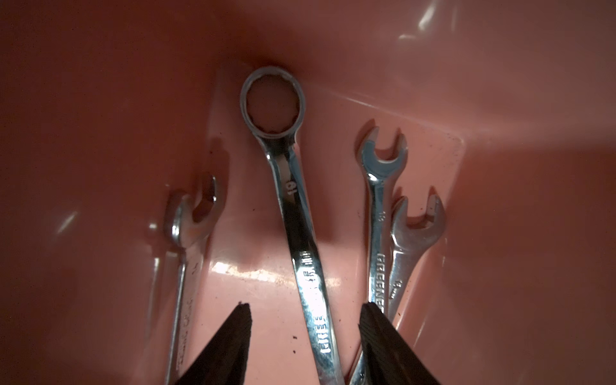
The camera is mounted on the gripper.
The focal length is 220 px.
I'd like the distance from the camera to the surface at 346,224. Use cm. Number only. 12.1
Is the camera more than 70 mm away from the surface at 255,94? Yes
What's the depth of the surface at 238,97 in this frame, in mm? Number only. 99
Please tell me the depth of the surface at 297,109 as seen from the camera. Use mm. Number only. 102
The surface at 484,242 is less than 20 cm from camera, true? Yes
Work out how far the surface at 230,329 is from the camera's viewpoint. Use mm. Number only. 78
